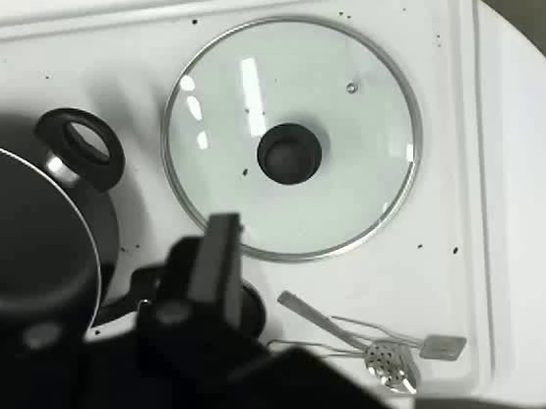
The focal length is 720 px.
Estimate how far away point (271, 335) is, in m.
0.757
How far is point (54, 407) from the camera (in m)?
0.095
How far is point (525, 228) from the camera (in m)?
0.703
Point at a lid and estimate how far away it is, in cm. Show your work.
Location: (291, 131)
Edges: (163, 139), (420, 139)
Apparent span = 420 - 163 = 257 px
Actual span ≈ 24.6 cm
Distance from the camera = focal length × actual span / apparent span = 720 × 24.6 / 257 = 68.9 cm
